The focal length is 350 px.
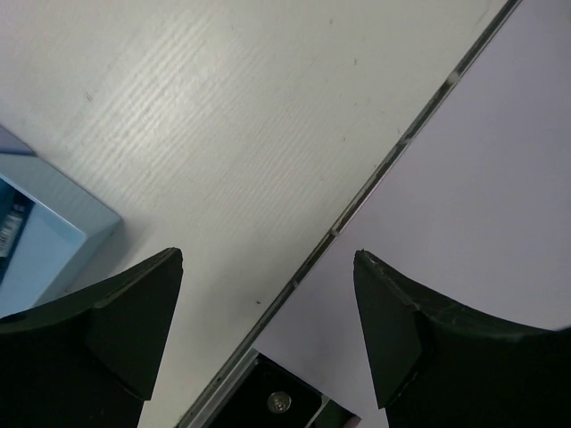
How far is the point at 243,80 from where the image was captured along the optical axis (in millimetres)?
261

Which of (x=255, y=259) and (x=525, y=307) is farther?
(x=525, y=307)

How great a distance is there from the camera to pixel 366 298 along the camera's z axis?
0.415 feet

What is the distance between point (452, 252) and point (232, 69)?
237mm

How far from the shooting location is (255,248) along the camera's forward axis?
278 mm

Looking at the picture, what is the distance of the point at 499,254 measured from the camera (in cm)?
31.1

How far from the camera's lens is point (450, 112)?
0.940ft

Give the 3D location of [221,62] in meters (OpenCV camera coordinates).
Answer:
(-0.042, -0.114, 0.257)

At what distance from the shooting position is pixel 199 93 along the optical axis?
0.843 feet

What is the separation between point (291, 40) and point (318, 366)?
26.4 cm

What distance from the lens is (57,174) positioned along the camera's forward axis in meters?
0.239

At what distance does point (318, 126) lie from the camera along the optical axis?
274 millimetres

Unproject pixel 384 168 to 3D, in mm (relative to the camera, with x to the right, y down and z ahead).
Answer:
(87, -40, 286)

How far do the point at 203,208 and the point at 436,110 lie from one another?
20.5cm

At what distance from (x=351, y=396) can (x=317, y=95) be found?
0.256 metres

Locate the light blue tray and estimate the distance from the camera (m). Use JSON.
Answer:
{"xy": [44, 233], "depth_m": 0.251}

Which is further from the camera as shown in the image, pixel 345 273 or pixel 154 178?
pixel 345 273

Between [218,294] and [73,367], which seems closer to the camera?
[73,367]
